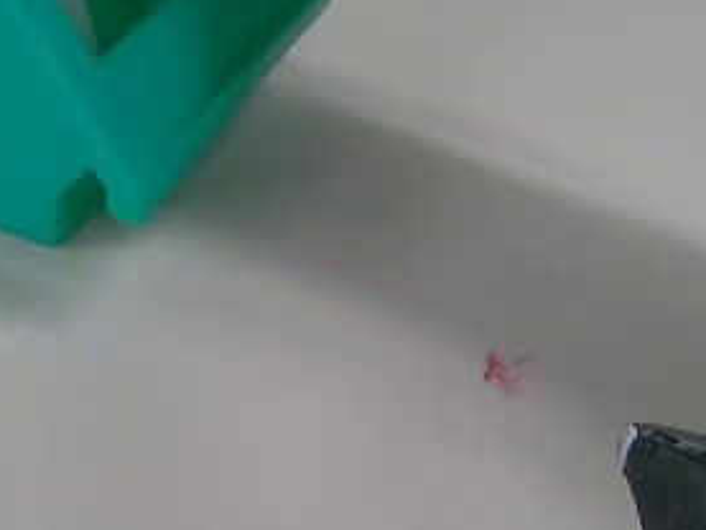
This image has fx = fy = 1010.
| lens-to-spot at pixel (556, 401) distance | 23.0cm. |
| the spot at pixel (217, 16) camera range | 23.7cm. |
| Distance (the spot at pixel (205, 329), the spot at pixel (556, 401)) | 7.9cm. |
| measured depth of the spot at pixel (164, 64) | 21.5cm. |
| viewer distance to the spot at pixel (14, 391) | 19.7cm. |
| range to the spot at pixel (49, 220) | 21.9cm. |
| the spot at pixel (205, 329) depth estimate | 22.4cm. |
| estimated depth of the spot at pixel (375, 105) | 31.1cm. |
